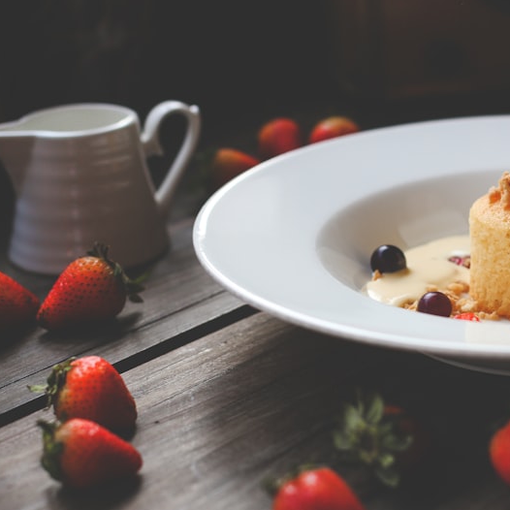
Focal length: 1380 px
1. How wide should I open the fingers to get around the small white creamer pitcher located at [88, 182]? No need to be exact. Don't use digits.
three inches
